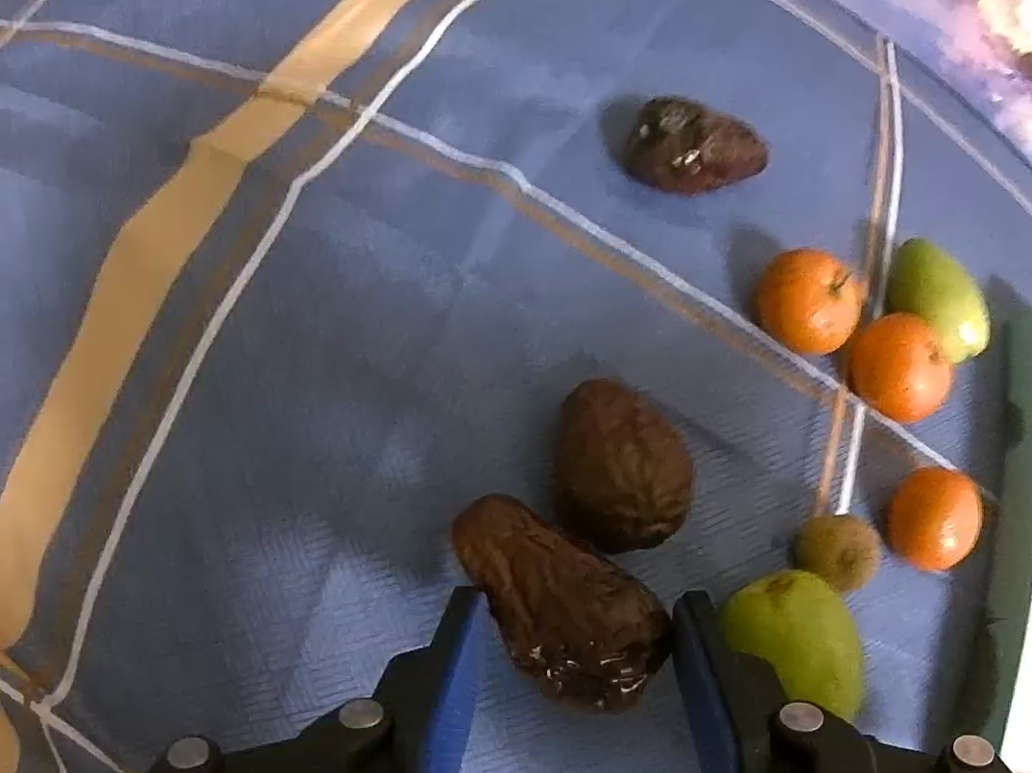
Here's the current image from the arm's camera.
> If the dark brown wrinkled avocado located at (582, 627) were pushed sideways until it fit snugly against the green pear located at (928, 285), which way would it travel in the photo, right or left?
1) right
2) left
1
> Which way should I push the dark brown wrinkled avocado to get it closer to the green pear: right or left, from the camera's view?
1) left
2) right
2
> Suppose a radar at the camera lens pinged once. Would the echo off the dark brown wrinkled avocado arrive before the echo off the green pear?
1) no
2) yes
2
> Which of the dark brown wrinkled avocado or the green pear could the wrist camera touch with a longer straight move?
1) the green pear
2) the dark brown wrinkled avocado
1
